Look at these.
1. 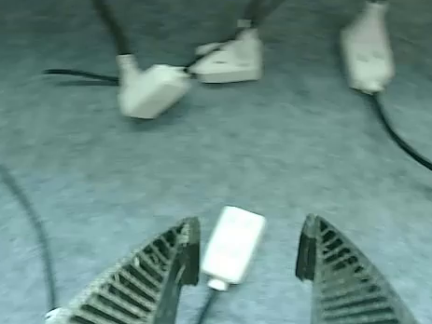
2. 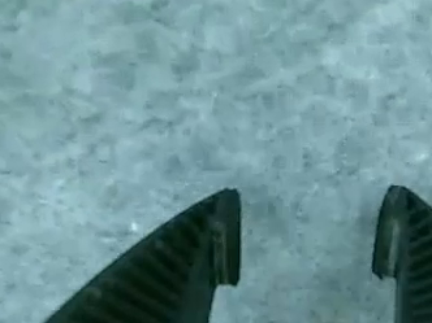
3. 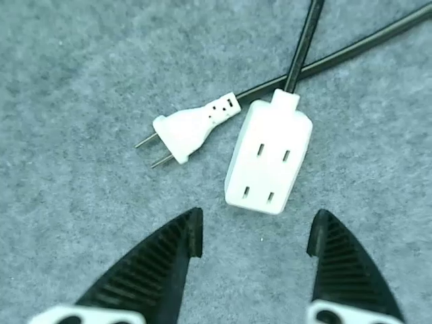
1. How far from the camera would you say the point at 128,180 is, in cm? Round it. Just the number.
17
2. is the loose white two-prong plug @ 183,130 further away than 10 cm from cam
Yes
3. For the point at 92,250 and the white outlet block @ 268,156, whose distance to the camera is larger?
point at 92,250
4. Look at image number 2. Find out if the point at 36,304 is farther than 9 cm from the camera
Yes
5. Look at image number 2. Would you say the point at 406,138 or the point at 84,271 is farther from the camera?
point at 84,271
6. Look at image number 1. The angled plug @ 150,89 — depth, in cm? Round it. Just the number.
34
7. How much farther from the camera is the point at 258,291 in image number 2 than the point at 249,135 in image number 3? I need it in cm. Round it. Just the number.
4
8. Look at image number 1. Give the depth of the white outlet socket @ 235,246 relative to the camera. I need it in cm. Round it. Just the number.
30
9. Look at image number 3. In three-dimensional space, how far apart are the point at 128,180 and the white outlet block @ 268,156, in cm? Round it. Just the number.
8
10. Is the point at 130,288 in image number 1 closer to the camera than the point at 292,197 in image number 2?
Yes
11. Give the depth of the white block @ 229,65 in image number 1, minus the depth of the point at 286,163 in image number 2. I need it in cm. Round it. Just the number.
19
